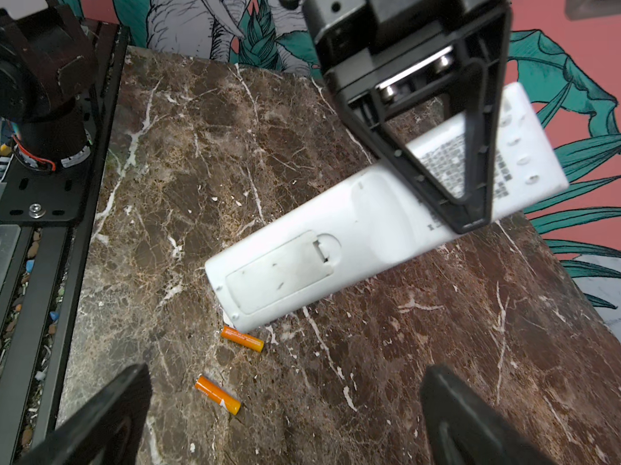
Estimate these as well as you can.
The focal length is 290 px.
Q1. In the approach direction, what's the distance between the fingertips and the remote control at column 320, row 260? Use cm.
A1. 6.6

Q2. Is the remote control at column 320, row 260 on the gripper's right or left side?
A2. right

